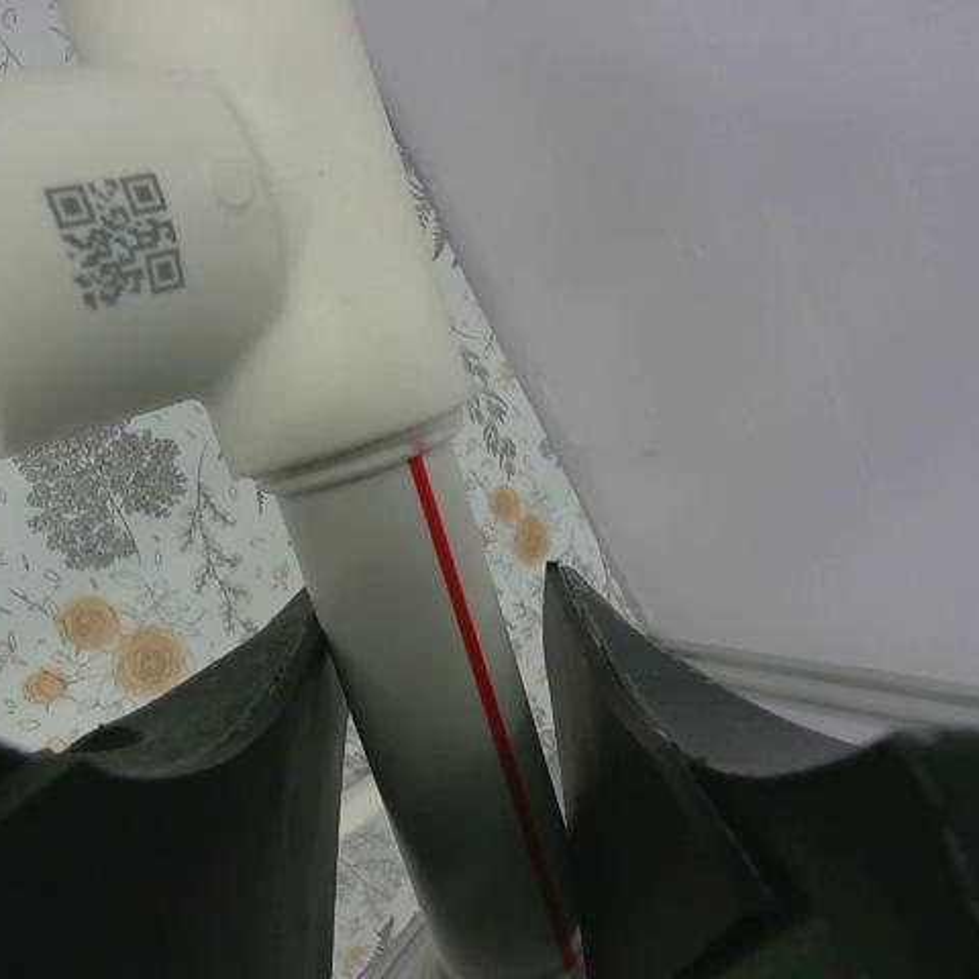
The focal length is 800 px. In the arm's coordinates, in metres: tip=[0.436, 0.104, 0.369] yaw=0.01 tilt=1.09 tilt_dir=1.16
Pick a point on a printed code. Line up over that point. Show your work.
Printed code: at (119, 229)
Spot straight below the gripper: (41, 558)
Gap right in the image ≈ -0.072 m, ignoring height (the point only appears right of the landing spot because of the viewpoint)
Gap up in the image ≈ 0.039 m
Image right, in the arm's axes = (cos(yaw), sin(yaw)) = (cos(0.01), sin(0.01)) = (1.000, 0.010)
Image up, in the arm's axes = (-sin(yaw), cos(yaw)) = (-0.010, 1.000)
Move = gap right × image right + gap up × image up = -0.072 × (1.000, 0.010) + 0.039 × (-0.010, 1.000) = (-0.072, 0.038) m
Target = tip + move = (0.436, 0.104) + (-0.072, 0.038) = (0.364, 0.142) m
Length of the move = √((-0.072)² + 0.038²) = 0.081 m
Lined up to begin with (within 0.02 m)? 0.081 ≥ 0.02, so no
